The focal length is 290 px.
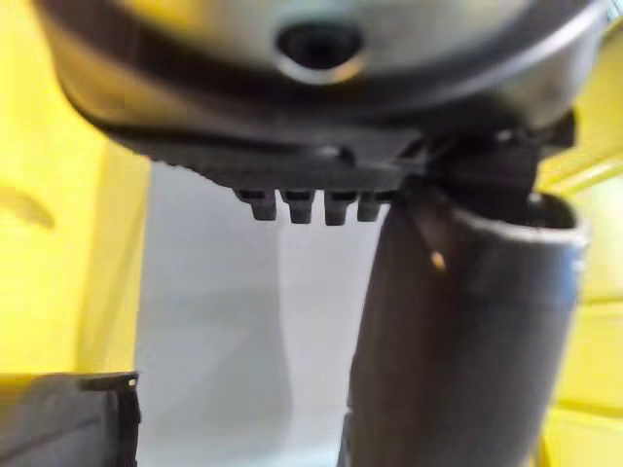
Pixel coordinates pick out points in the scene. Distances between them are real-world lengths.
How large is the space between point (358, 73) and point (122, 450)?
0.377 ft

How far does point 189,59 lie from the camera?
0.037 metres

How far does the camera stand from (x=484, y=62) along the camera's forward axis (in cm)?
3.5

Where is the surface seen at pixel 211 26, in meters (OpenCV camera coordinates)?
(-0.014, -0.027, 0.035)

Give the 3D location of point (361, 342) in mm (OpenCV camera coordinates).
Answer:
(8, 19, 61)

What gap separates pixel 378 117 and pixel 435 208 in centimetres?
1.6

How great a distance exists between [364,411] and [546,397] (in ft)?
0.106

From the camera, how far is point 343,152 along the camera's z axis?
0.043 metres

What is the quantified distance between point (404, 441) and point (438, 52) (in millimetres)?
62

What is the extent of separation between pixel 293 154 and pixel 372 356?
0.040 metres

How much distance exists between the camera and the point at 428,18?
4.0 cm

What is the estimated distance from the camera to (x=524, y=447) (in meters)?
0.047

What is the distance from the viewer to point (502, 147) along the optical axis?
0.137 ft

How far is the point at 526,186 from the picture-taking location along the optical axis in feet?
0.145

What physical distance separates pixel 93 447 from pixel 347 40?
0.113 meters

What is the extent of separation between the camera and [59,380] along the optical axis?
70 millimetres

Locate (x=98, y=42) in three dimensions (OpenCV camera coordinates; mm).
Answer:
(-28, -26, 35)

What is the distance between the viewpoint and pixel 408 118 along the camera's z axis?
0.126 feet
